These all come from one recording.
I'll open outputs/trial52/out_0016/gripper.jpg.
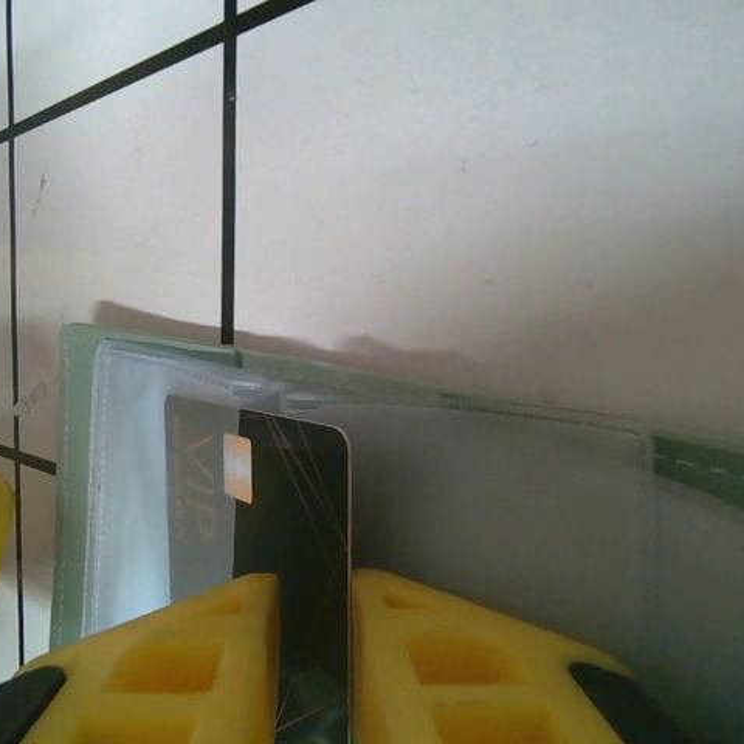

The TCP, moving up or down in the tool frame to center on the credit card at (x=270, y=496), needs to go 0.6 cm up.
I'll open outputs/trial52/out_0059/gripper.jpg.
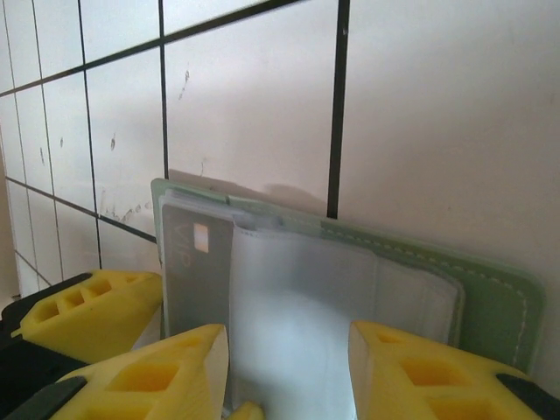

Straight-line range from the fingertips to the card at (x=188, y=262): 7.1 cm.
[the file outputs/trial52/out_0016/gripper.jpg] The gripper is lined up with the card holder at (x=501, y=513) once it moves 2.6 cm right and 1.8 cm up.
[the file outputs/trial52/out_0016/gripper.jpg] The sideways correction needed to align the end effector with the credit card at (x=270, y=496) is 0.7 cm left.
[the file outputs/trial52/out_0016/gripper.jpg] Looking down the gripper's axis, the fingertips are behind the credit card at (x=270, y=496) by 1.9 cm.
